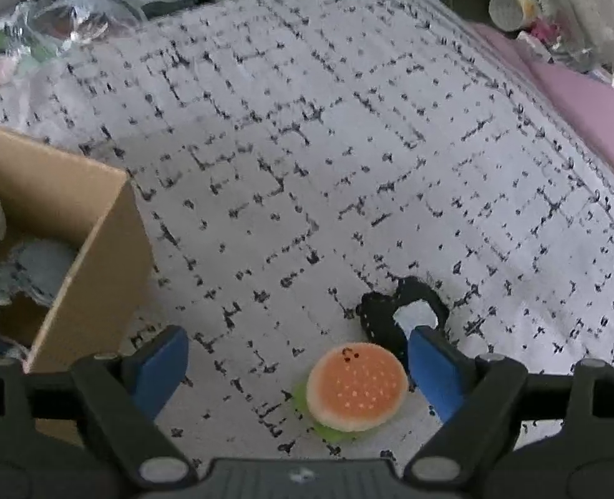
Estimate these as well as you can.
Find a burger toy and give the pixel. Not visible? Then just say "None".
x=357, y=388

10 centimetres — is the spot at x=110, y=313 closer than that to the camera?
No

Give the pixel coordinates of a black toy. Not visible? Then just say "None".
x=399, y=310

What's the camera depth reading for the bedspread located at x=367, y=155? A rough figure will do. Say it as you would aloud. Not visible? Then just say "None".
Thirty-five centimetres

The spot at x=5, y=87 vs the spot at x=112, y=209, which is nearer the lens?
The spot at x=112, y=209

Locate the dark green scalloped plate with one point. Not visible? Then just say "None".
None

